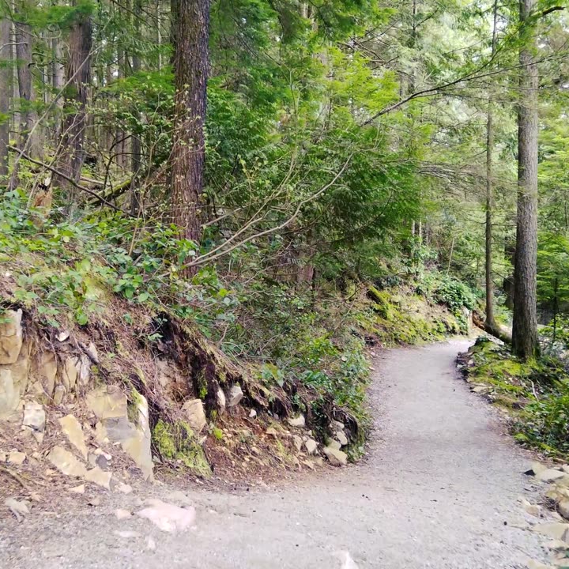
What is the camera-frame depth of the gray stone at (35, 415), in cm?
376.0
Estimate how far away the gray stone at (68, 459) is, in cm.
367.2
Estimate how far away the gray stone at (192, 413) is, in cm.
519.5
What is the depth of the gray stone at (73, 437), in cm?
390.4
